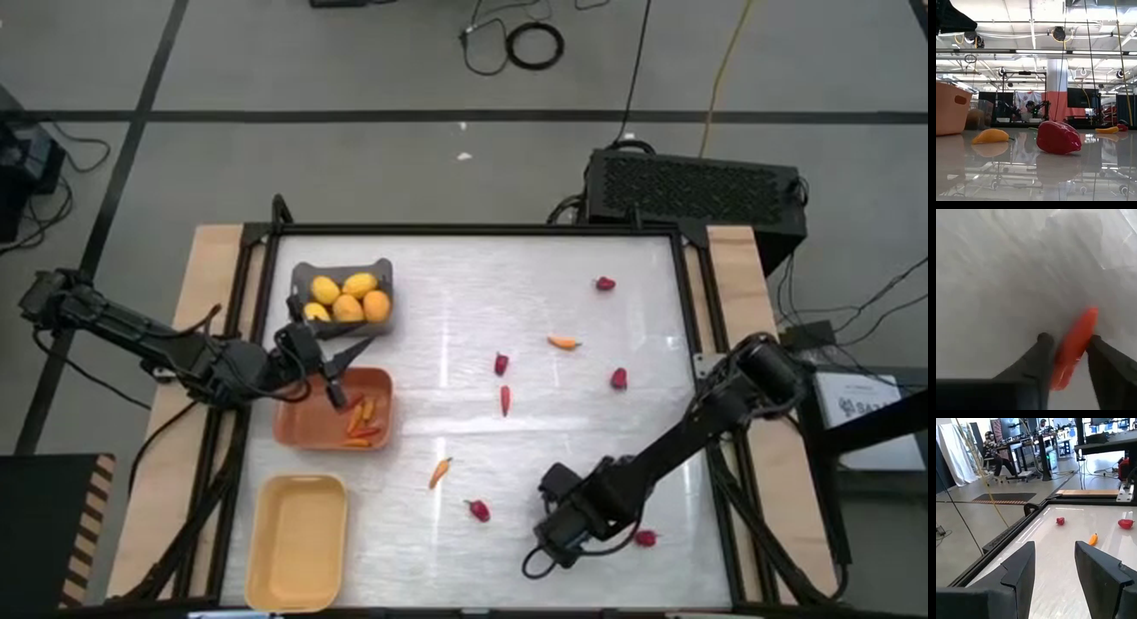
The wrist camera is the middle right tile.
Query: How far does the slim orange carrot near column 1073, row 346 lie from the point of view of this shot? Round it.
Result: 4 inches.
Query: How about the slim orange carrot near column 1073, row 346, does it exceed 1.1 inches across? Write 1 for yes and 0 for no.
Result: 0
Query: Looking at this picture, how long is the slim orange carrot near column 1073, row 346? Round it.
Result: 2 inches.
